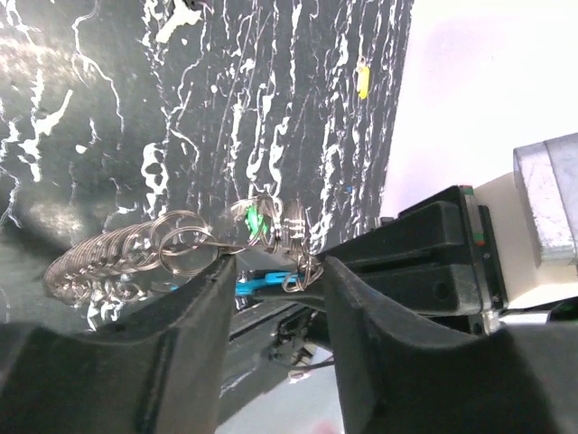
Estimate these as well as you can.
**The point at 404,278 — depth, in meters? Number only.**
0.175

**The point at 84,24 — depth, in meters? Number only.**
0.234

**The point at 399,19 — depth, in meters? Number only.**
0.642

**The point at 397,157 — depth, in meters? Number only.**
0.764

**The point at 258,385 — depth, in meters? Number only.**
0.520

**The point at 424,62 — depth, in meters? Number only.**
0.715

